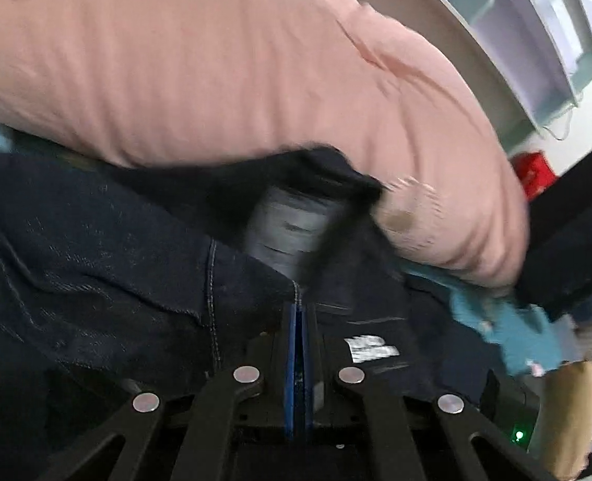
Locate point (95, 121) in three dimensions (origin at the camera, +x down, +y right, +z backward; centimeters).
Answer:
(-9.1, -15.6, -20.2)

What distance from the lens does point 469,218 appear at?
39.4cm

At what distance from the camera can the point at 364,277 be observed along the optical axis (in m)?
0.37

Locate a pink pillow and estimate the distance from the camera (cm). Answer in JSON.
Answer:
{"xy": [192, 50], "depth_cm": 20.3}

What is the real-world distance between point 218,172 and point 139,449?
0.23 m

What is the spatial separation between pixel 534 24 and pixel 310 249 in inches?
42.69

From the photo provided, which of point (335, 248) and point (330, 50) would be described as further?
point (335, 248)

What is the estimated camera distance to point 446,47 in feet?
2.44

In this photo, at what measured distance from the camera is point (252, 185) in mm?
245

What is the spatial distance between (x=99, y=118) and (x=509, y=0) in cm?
107.0

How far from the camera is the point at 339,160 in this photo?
26.2 centimetres

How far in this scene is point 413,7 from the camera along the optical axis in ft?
2.08

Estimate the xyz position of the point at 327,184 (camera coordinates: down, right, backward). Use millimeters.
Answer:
(-48, 26, -268)

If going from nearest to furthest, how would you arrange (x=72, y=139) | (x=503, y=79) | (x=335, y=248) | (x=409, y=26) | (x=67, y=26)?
(x=67, y=26), (x=72, y=139), (x=335, y=248), (x=409, y=26), (x=503, y=79)

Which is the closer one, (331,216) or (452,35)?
(331,216)

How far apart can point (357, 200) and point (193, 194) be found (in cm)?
14.8

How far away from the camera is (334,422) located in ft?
0.21

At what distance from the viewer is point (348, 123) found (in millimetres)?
286
